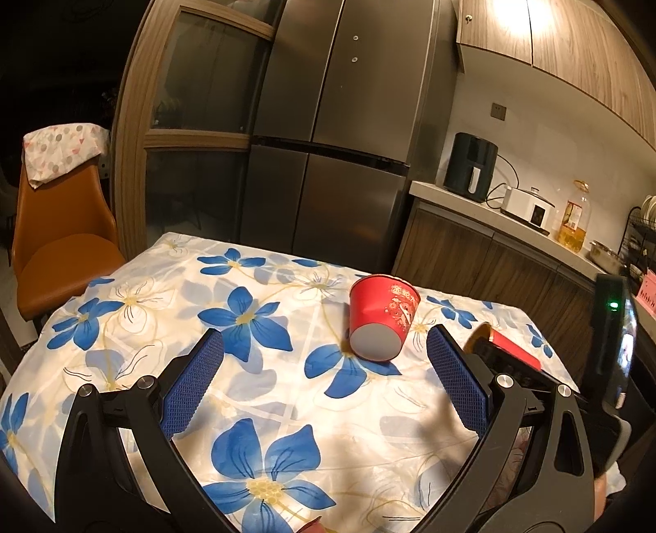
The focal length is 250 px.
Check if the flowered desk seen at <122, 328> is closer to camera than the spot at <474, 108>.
yes
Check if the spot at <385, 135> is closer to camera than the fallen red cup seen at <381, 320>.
no
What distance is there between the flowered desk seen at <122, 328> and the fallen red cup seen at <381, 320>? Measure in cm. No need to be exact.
Just about 25 centimetres.
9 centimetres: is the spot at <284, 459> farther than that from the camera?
yes
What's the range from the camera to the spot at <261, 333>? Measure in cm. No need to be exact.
Looks like 23 centimetres.
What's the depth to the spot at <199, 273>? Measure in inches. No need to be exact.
Its depth is about 12 inches.
